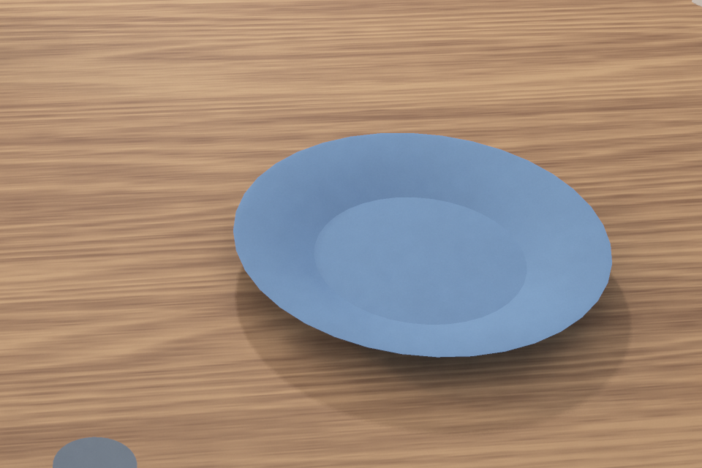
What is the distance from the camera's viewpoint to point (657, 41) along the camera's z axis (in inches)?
50.99

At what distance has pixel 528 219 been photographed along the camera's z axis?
1.128 meters

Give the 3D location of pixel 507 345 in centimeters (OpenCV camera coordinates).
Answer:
(7.0, 5.0, 103.3)

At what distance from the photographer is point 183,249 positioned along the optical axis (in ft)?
3.613

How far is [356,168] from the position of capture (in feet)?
3.766

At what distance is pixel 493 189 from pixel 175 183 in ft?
0.521

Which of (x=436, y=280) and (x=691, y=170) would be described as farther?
(x=691, y=170)

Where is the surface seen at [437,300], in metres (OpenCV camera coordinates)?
(0.041, 0.031, 1.077)

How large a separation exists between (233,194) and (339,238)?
65mm

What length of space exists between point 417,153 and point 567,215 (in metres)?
0.086

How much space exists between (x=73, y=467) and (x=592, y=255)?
0.358 m

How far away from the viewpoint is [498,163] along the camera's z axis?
115.6cm

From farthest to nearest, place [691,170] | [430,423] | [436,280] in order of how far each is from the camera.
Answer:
[691,170] → [436,280] → [430,423]

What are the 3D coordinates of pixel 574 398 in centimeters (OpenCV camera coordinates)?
(10.0, 7.4, 103.2)

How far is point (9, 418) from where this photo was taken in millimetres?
992

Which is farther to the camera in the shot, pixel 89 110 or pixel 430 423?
pixel 89 110

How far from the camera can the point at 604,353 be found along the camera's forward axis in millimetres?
1061

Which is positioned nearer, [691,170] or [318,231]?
[318,231]

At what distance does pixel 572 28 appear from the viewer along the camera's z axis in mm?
1300

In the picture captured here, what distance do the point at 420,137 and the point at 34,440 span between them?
0.286m

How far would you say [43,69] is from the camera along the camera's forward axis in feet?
4.012

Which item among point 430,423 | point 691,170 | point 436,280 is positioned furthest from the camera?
point 691,170

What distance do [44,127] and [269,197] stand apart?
137mm
